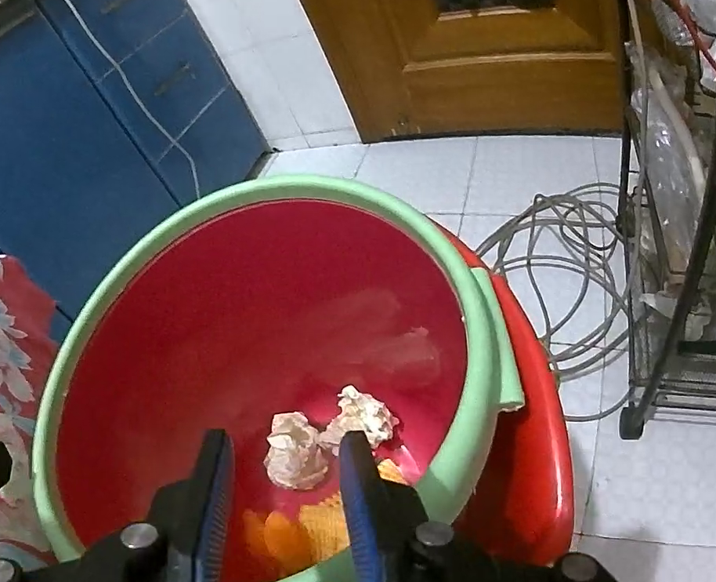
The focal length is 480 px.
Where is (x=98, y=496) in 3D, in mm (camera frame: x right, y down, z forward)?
(-142, 114, 222)

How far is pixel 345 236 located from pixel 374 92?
948 mm

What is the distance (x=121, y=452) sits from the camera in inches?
10.42

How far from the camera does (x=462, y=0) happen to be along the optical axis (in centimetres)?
86.3

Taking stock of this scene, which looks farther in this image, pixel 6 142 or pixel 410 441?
pixel 6 142

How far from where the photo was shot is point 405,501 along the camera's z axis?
3.54 inches

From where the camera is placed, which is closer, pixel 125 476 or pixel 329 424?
pixel 125 476

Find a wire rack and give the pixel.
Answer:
(705,194)

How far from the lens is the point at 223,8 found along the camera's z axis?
40.42 inches

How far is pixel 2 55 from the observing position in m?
0.609

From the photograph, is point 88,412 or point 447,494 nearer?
point 447,494

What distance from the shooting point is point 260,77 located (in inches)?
46.62

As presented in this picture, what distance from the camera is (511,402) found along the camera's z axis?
0.604ft

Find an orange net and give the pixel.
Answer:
(321, 524)

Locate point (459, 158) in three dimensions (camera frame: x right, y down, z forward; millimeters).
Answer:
(249, -316, 1113)

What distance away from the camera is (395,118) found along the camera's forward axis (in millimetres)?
1164

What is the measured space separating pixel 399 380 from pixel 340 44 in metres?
0.912

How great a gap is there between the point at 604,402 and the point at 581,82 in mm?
690

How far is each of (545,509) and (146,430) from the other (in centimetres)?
25.4
